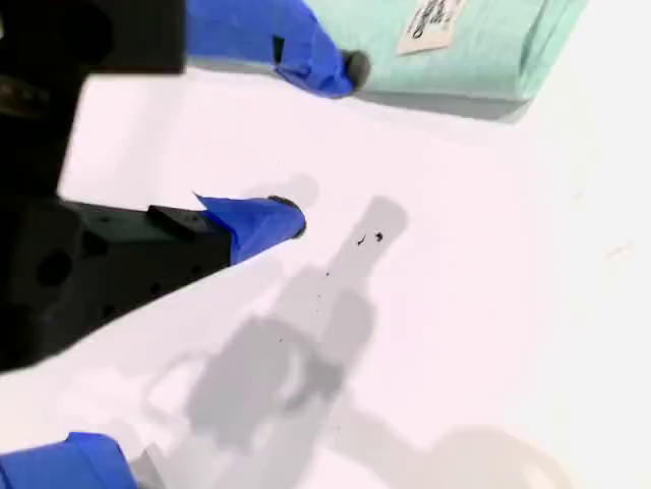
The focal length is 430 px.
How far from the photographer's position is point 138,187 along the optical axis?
223 mm

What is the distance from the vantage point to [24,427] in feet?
0.709
